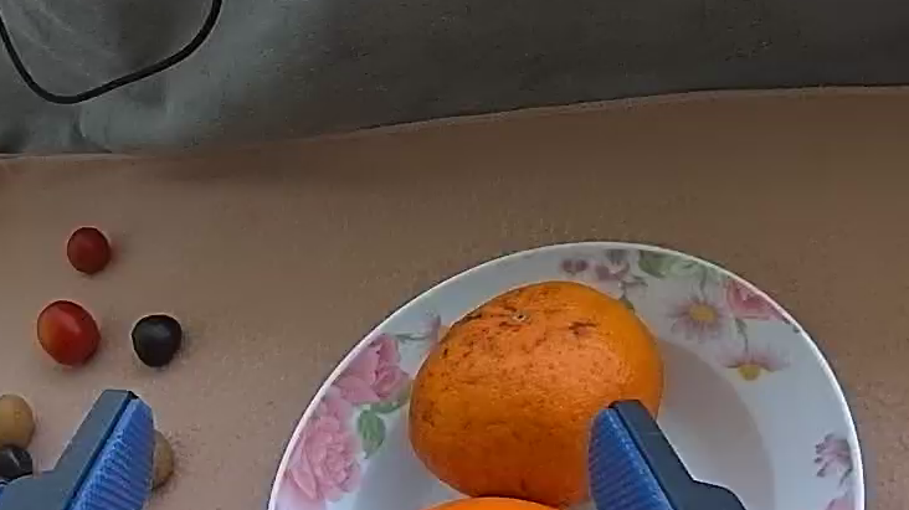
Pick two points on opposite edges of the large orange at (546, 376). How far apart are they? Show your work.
Real span ≈ 6.7 cm
Opposite edges: (456, 488), (609, 298)
Span in the image = √((609 - 456)² + (488 - 298)²) = 244 px
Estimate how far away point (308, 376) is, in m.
0.306
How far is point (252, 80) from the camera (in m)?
0.345
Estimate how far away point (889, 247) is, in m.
0.222
